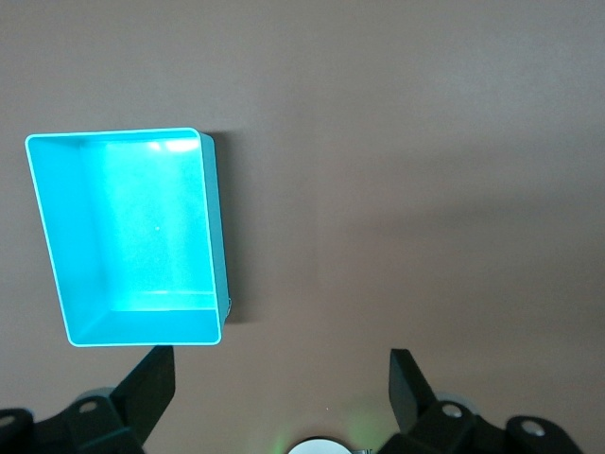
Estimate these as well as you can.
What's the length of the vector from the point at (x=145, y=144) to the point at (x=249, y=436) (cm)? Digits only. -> 58.3
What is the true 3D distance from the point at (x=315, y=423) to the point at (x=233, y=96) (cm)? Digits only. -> 61.4
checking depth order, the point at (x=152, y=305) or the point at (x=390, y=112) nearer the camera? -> point at (x=390, y=112)
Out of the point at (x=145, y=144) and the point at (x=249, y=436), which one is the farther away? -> point at (x=249, y=436)
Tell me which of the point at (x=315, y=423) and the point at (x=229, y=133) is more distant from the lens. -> point at (x=315, y=423)
